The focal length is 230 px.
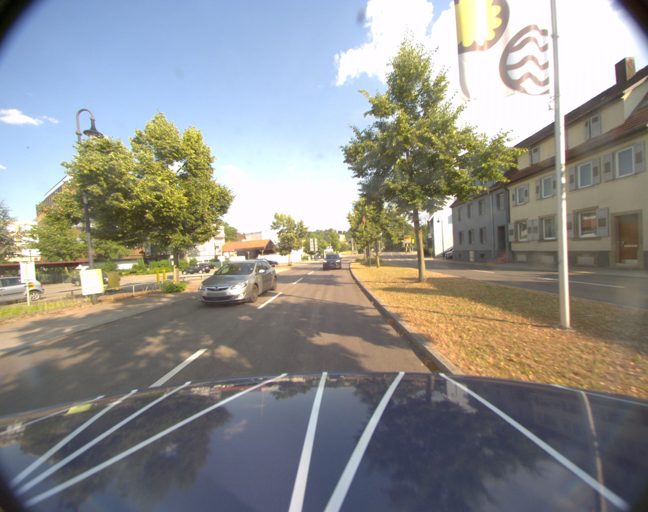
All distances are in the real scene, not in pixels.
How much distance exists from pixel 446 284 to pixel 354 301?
4.36 meters

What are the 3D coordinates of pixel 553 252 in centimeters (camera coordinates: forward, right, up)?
(1614, 1619, 43)

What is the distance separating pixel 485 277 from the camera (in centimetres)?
1223

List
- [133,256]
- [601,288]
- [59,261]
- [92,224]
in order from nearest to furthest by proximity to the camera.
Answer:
[601,288] < [92,224] < [59,261] < [133,256]

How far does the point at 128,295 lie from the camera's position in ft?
38.9

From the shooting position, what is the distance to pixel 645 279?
9.68 m

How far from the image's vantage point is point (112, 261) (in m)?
40.8

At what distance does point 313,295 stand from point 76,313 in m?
7.93

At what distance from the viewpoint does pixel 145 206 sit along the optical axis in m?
8.03

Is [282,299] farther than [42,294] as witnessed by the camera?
No

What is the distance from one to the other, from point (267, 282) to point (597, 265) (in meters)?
18.8

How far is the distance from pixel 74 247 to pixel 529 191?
5728 cm

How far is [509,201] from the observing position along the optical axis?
66.0 feet

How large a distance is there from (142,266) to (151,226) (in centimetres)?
4575

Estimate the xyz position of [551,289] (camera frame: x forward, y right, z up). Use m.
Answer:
(8.09, 8.05, -1.12)

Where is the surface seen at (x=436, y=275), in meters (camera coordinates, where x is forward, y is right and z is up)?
(13.16, 6.45, -0.96)

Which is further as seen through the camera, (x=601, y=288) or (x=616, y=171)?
(x=616, y=171)

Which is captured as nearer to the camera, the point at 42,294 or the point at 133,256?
the point at 42,294

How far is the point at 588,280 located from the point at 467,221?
58.6ft

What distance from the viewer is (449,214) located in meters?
42.3

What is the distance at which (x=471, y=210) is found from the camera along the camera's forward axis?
26.3m

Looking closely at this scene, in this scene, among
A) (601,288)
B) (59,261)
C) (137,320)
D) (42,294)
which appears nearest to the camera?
(137,320)

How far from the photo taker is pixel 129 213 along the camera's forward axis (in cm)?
878
